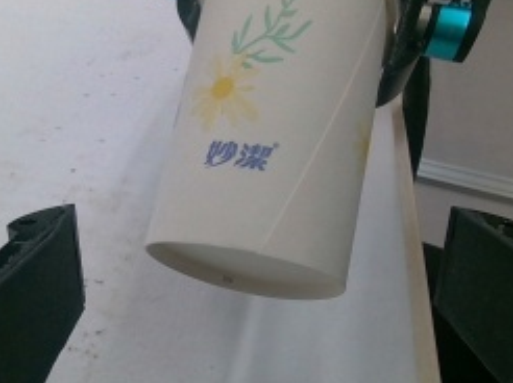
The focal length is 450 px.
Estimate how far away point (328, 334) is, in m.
0.21
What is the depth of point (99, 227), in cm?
24.6
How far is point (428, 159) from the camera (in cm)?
114.3
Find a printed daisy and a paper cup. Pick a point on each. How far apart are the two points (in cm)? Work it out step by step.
Printed daisy: at (220, 98), depth ≈ 10.6 cm
Paper cup: at (253, 219), depth ≈ 9.8 cm
Difference in the image plane ≈ 2.9 cm
Depth difference = 10.6 − 9.8 = 0.8 cm
Total distance = √(difference in the image plane² + depth difference²) = √(2.9² + 0.8²) = 3.0 cm
